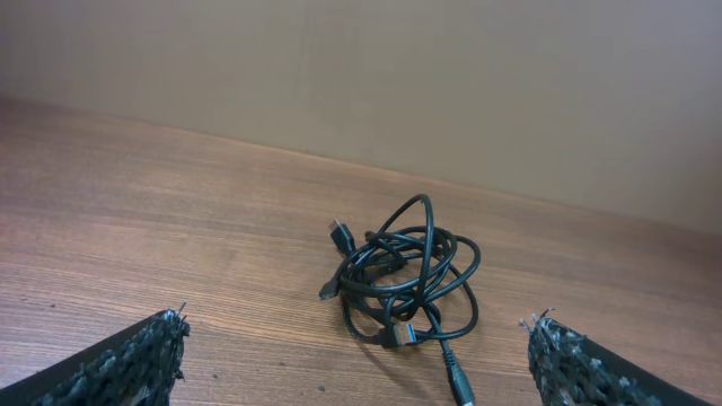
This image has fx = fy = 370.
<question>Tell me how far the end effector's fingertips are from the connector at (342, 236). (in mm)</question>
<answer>300</answer>
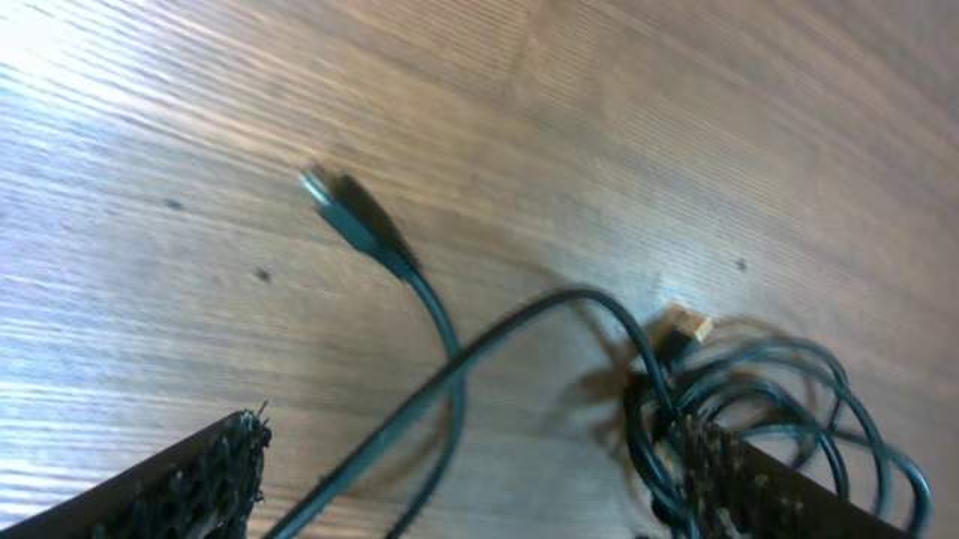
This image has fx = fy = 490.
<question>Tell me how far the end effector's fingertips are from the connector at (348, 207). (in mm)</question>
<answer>108</answer>
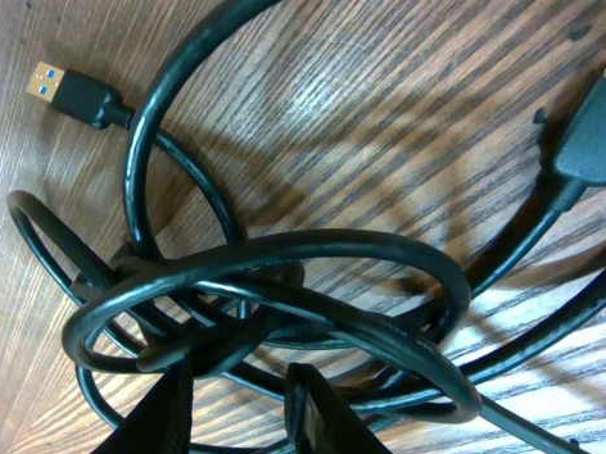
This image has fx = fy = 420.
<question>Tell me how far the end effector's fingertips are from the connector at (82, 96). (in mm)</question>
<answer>105</answer>
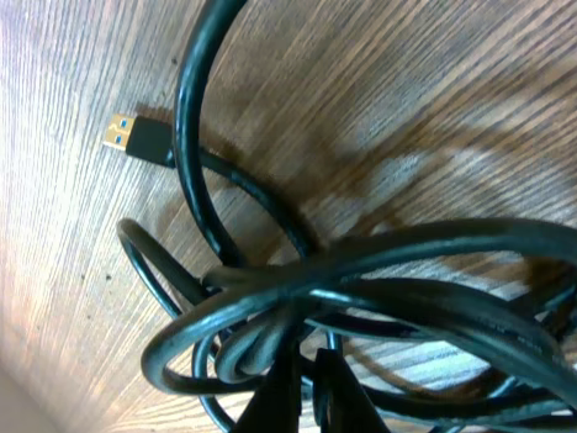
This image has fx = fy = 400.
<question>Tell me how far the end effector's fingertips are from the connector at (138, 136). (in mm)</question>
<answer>101</answer>
